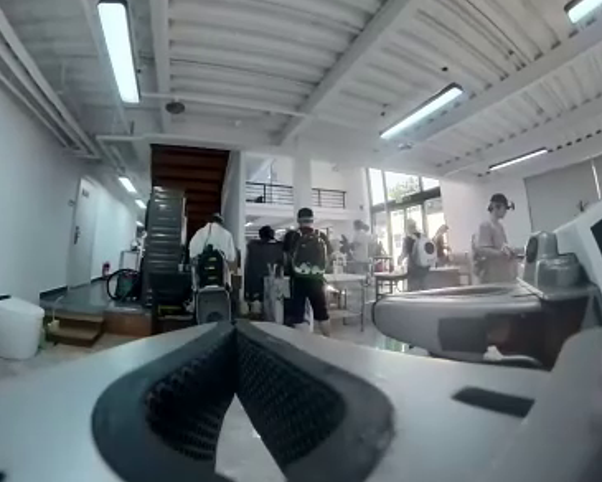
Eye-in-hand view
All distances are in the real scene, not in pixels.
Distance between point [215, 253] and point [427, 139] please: 327 cm.
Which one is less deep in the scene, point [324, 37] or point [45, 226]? Point [324, 37].
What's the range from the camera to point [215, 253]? 217 cm.
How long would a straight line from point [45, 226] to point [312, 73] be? 372 cm.
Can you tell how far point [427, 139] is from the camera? 338 cm.
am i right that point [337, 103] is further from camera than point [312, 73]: Yes.
